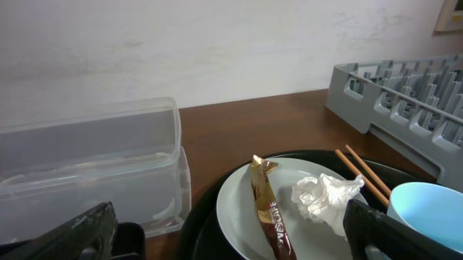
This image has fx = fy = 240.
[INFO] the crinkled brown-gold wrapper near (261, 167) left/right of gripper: right
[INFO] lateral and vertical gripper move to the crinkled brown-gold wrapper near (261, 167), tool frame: right by 4 cm; down by 13 cm
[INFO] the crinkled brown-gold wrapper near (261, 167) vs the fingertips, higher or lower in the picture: higher
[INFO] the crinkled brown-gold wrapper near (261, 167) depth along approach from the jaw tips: 22 cm
